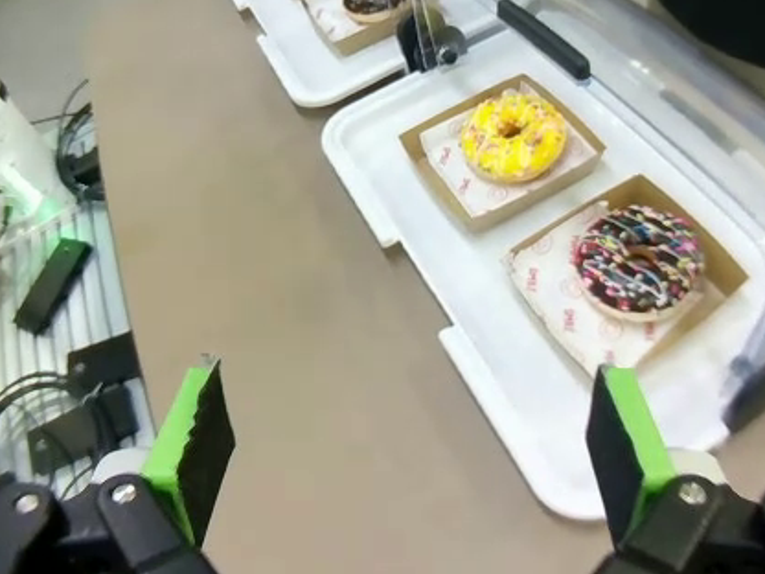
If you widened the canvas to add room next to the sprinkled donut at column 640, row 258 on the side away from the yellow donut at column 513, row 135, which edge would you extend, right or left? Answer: right
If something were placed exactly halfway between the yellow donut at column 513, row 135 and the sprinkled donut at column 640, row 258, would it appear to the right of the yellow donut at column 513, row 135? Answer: yes
